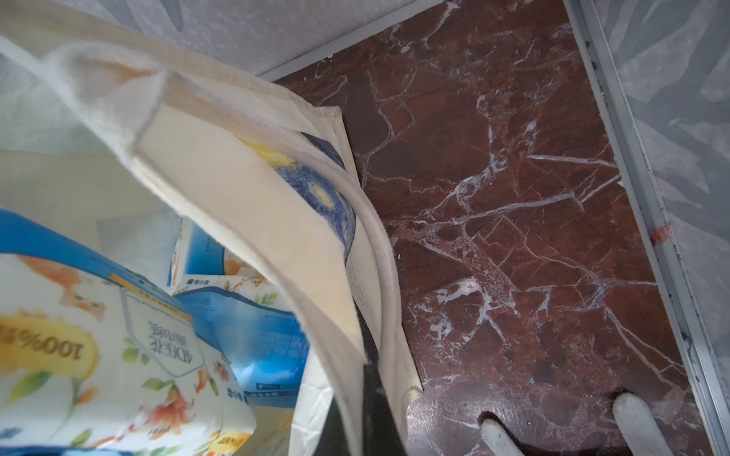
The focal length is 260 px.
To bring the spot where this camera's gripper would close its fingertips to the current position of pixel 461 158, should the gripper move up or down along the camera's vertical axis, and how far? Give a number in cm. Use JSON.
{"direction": "up", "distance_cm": 13.3}

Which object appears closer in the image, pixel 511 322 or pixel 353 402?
pixel 353 402

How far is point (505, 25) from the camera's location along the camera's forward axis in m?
0.310

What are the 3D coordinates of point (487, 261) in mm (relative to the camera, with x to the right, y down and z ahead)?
(154, 35, 304)

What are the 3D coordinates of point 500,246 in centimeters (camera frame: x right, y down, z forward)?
(16.9, 1.8, 30.1)

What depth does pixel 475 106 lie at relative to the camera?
31.5 cm

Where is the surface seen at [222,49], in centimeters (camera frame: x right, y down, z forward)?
(-19.7, -24.5, 37.4)

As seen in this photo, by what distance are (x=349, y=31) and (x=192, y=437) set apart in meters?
0.435

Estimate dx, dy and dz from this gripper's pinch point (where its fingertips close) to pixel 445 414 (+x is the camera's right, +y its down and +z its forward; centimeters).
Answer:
(10.6, 15.8, 21.4)

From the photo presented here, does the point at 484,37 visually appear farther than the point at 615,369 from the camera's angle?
Yes

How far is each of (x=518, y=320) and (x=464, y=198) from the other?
0.145m

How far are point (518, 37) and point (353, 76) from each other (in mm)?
206

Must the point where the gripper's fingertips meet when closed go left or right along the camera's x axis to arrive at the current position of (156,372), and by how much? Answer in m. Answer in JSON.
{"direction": "left", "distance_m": 0.089}

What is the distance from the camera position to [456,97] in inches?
12.65

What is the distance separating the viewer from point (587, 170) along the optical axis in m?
0.283

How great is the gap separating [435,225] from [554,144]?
6.16 inches

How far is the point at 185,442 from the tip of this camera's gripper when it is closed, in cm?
9.5

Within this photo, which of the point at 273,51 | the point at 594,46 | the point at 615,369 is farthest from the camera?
the point at 273,51

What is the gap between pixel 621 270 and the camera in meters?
0.272

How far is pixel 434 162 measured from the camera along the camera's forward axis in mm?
325

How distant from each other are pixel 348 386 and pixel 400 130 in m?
0.314

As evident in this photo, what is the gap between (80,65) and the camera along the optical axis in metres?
0.060

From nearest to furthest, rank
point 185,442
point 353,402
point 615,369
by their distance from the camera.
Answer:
point 353,402, point 185,442, point 615,369

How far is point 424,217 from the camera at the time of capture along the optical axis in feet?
1.066

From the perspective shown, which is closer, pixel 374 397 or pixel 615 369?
pixel 374 397

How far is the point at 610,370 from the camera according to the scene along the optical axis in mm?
270
